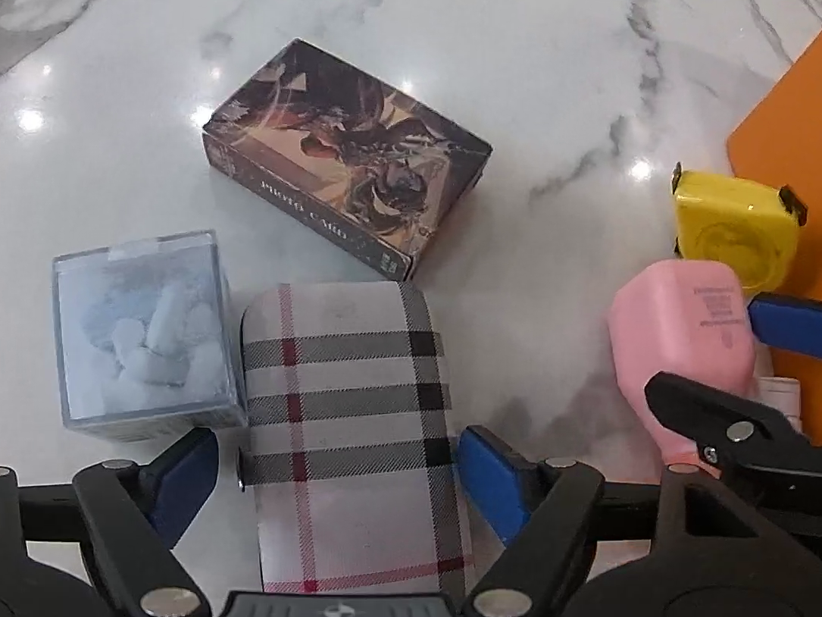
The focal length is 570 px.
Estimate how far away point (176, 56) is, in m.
0.224
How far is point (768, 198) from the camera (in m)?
0.158
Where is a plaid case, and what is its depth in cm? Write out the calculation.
Pixel: (350, 455)
Endpoints: (242, 460), (447, 433)
Apparent size = √((447 - 242)² + (460 - 433)²) = 207 px
Physical size ≈ 5.5 cm
Depth = focal length × physical size / apparent size = 570 × 5.5 / 207 = 15.1 cm
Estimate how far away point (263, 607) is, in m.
0.060
